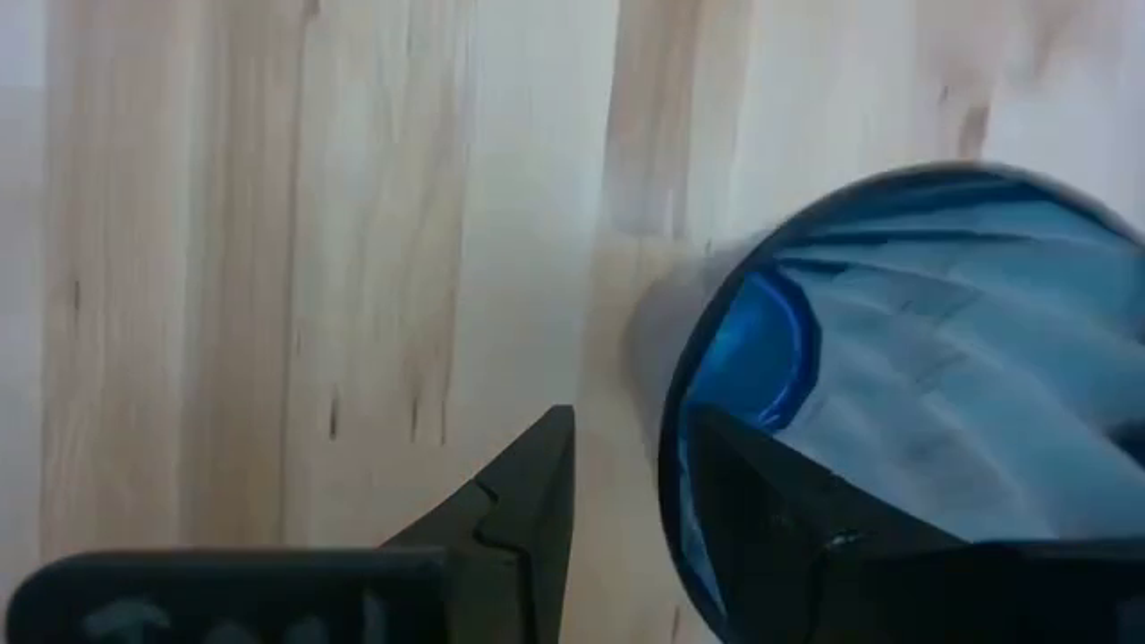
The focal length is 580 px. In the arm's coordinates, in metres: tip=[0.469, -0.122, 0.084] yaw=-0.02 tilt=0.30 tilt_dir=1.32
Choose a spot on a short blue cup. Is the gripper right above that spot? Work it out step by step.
Short blue cup: pixel (931, 340)
Spot straight below the gripper: (587, 361)
Gap right in the image ~ 0.119 m
Gap up in the image ~ 0.007 m
Image right, in the arm's axes = (cos(yaw), sin(yaw)) = (cos(-0.02), sin(-0.02)) = (1.000, -0.020)
Image up, in the arm's axes = (-sin(yaw), cos(yaw)) = (0.020, 1.000)
Move = gap right * image right + gap up * image up = 0.119 * (1.000, -0.020) + 0.007 * (0.020, 1.000) = (0.119, 0.005) m
New position = tip + move = (0.469, -0.122) + (0.119, 0.005) = (0.588, -0.117) m
Distance to move = sqrt(0.119**2 + 0.005**2) = 0.119 m
Lined up (within 0.02 m)? 0.119 >= 0.02, so no
